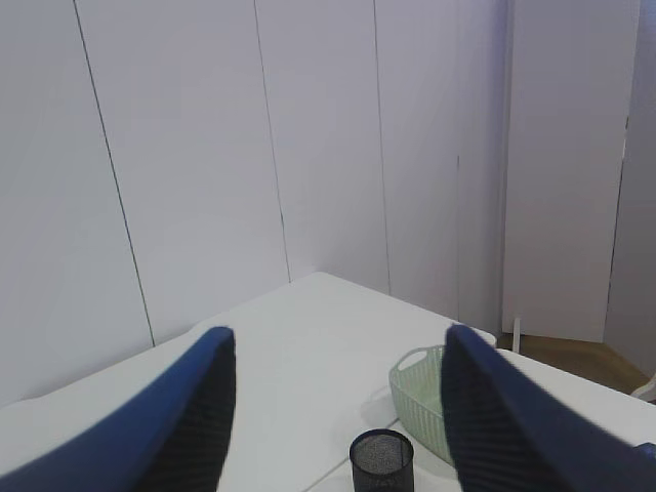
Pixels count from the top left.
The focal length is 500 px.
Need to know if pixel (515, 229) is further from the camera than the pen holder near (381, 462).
Yes

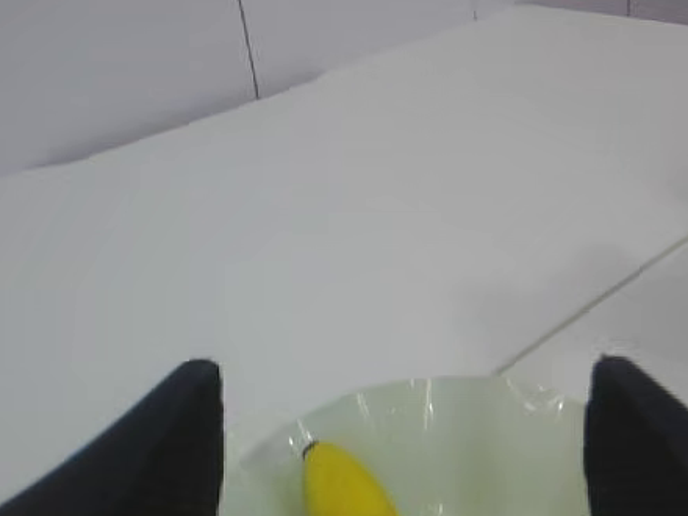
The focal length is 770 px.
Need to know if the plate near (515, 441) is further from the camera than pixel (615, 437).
Yes

